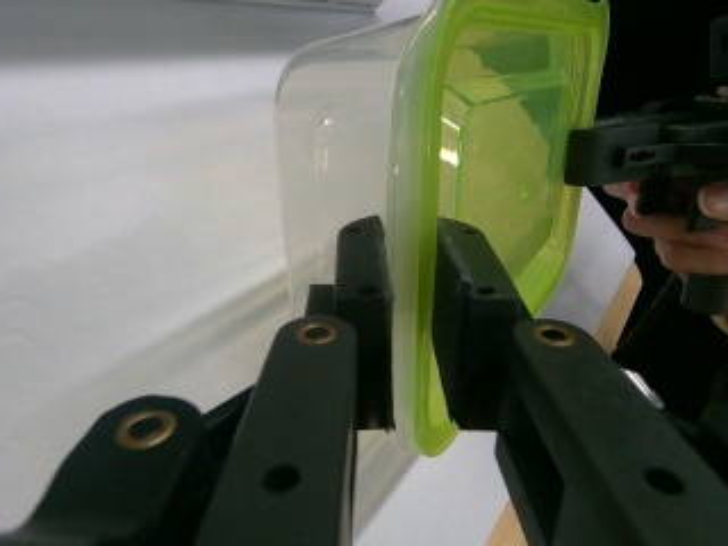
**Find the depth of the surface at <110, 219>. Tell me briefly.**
18 centimetres, roughly.

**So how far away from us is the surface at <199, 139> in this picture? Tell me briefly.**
Depth: 22 centimetres.

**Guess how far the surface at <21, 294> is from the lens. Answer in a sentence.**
Its depth is about 15 centimetres.

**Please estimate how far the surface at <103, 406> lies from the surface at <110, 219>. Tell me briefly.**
Roughly 7 centimetres.

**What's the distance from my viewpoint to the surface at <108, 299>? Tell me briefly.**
17 centimetres, roughly.

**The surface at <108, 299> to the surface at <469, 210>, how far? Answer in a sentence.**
My estimate is 13 centimetres.

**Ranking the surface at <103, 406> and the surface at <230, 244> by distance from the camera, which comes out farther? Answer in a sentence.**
The surface at <230, 244> is farther.

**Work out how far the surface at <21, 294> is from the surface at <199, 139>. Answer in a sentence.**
My estimate is 10 centimetres.

